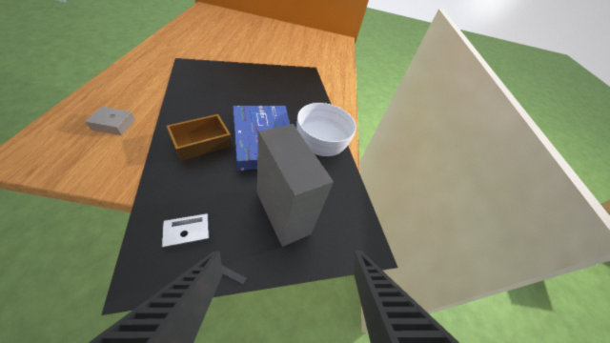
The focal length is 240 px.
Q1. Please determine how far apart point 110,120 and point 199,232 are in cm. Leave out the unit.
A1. 31.7

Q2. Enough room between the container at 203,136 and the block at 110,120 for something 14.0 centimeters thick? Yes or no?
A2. no

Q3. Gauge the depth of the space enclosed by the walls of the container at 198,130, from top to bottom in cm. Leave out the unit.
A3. 3.0

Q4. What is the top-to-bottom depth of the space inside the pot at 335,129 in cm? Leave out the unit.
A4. 5.1

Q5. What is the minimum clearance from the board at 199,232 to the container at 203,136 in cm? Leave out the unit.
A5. 13.4

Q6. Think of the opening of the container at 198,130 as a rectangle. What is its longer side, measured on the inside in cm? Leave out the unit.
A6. 9.6

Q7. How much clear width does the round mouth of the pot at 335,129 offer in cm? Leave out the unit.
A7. 13.1

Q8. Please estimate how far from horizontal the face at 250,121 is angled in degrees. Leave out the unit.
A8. 0

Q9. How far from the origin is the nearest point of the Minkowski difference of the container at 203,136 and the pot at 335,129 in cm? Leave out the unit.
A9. 14.5

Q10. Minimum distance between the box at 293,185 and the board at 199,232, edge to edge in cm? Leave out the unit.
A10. 9.2

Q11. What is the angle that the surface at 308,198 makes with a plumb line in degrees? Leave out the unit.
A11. 0

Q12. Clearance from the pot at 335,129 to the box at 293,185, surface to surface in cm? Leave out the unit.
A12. 10.4

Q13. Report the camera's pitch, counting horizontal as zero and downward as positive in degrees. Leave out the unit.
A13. 50

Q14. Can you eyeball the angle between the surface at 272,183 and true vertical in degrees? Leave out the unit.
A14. 0

